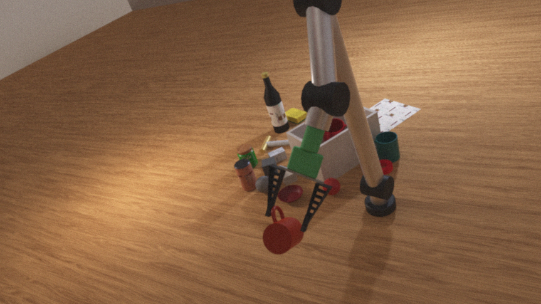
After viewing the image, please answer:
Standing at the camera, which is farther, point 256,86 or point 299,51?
point 299,51

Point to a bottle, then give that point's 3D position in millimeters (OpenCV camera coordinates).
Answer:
(274, 106), at (21, -211, 1915)

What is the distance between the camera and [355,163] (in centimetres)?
161.3

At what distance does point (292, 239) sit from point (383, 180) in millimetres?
486

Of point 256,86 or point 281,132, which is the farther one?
point 256,86

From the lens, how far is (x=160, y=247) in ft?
5.076

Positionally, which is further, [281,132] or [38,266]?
[281,132]

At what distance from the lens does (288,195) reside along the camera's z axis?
158.2 cm

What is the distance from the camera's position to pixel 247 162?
163.1cm

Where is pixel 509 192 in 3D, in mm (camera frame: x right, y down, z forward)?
(749, 125, 1291)

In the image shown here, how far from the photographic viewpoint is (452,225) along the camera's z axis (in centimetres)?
124.6

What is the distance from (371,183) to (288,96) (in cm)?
110.9

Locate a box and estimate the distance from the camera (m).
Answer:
(278, 154), 1.778 m

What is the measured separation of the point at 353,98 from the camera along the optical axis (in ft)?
3.593

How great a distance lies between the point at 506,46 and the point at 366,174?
1.328m

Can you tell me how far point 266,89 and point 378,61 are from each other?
31.96 inches

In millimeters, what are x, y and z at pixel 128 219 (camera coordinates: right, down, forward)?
(-602, 284, 1762)

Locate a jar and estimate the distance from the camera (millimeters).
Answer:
(247, 153), 1770 millimeters

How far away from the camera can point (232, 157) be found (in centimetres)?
194.0

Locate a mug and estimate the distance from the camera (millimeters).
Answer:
[387,148], 1539 millimeters

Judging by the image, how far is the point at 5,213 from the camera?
2.110 m
